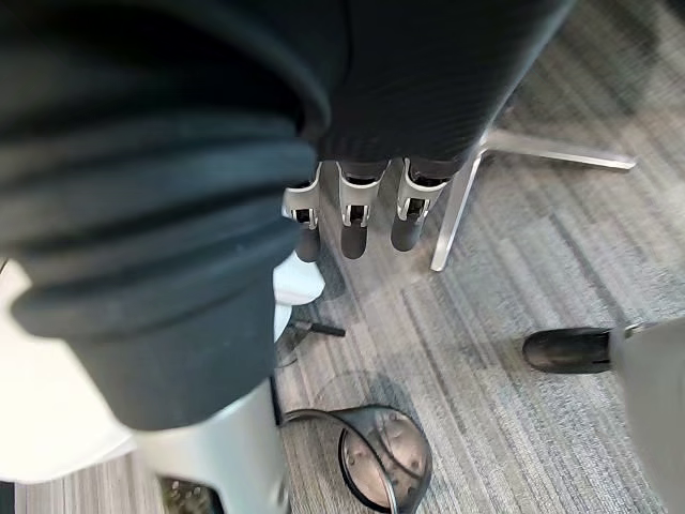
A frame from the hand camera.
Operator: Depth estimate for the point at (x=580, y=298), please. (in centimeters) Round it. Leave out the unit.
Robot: 51
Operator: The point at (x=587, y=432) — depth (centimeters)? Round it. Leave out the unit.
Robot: 48
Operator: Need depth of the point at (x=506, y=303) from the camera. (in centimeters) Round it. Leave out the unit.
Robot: 56
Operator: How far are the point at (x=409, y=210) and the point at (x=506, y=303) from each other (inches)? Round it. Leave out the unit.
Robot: 20
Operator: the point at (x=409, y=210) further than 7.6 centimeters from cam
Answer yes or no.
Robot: yes
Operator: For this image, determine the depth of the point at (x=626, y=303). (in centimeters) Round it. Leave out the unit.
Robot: 48
